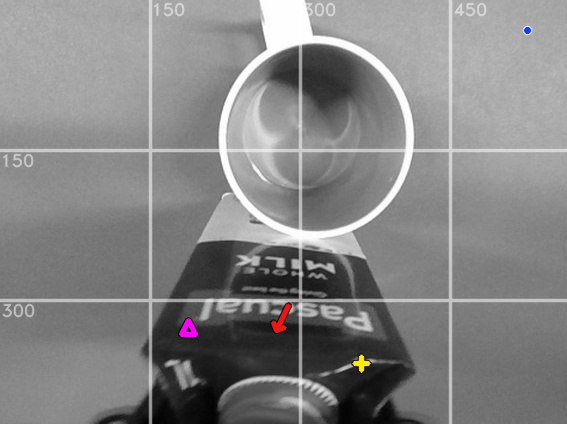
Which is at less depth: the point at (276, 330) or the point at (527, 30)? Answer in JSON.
{"answer": "point at (276, 330)"}
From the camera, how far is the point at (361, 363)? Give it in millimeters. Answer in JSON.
{"answer_mm": 112}
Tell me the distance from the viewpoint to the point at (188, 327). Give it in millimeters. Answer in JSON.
{"answer_mm": 121}
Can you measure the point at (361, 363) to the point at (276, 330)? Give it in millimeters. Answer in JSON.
{"answer_mm": 24}
